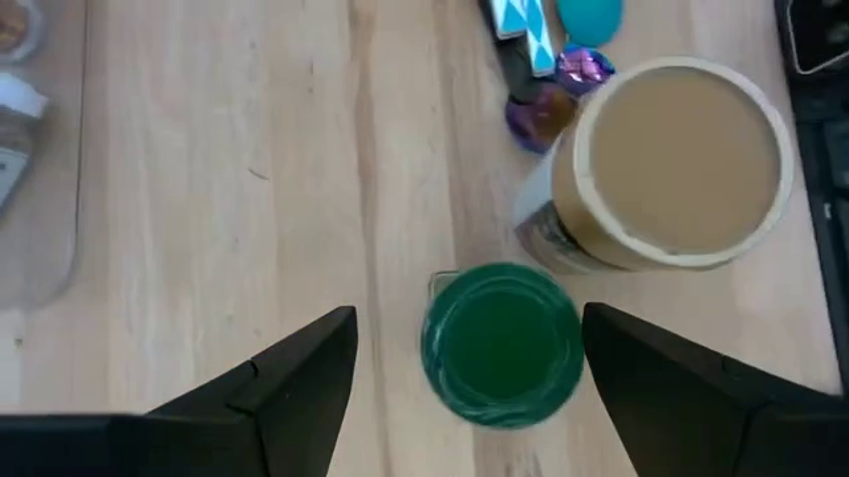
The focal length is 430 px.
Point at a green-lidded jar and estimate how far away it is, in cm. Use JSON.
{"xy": [502, 346], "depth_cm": 11.2}
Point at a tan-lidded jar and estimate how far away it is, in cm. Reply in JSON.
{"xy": [677, 158], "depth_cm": 11.7}
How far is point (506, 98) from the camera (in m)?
0.234
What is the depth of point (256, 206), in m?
0.233
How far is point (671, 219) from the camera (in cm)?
11.3
